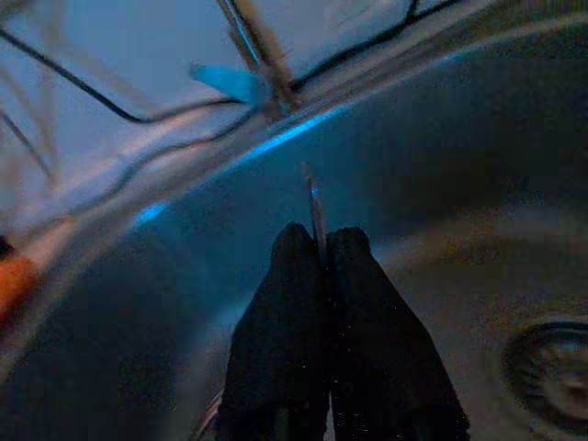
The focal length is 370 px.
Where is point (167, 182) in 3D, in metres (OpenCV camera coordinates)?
(-0.132, -0.035, 0.383)

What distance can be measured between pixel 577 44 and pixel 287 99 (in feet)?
0.729

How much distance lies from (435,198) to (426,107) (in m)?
0.087

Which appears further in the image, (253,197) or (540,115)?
(253,197)

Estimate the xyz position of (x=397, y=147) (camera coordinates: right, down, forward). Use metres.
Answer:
(0.091, -0.060, 0.324)

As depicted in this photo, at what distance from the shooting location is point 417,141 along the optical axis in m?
0.319

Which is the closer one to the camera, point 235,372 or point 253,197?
point 235,372

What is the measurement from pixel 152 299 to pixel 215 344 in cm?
8.4

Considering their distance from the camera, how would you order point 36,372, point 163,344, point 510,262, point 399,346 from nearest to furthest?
point 399,346 < point 36,372 < point 510,262 < point 163,344

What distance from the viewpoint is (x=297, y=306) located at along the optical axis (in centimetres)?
6.6

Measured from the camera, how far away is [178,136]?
40.2 centimetres

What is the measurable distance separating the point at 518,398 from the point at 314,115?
26.9cm

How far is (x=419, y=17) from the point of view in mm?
357

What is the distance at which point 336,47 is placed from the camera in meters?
0.372

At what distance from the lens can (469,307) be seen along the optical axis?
31.8 centimetres

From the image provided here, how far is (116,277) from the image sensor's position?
34.2 cm

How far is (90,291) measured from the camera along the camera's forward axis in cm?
32.6

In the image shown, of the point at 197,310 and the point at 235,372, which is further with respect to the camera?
the point at 197,310

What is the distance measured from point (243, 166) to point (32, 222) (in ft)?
0.980

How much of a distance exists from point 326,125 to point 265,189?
82mm

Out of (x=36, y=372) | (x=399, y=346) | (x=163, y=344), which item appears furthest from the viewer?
(x=163, y=344)

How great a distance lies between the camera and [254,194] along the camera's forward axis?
0.350 meters

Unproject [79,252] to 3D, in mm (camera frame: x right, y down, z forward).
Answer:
(-207, 35, 352)
